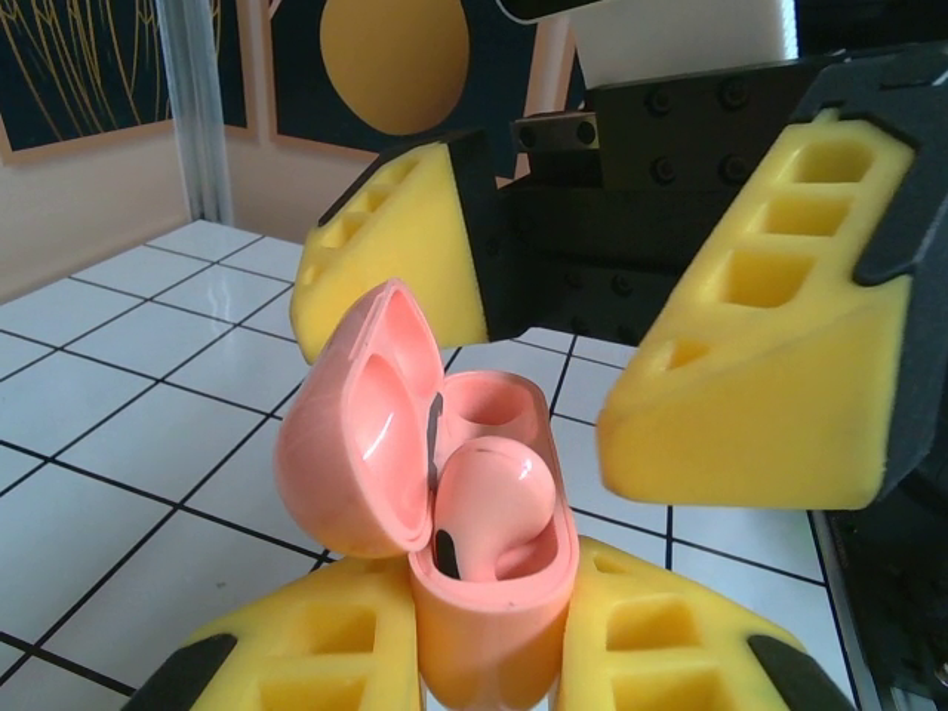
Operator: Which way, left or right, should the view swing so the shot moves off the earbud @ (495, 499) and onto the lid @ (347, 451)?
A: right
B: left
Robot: B
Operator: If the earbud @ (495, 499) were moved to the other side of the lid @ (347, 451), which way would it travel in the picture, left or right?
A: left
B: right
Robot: A
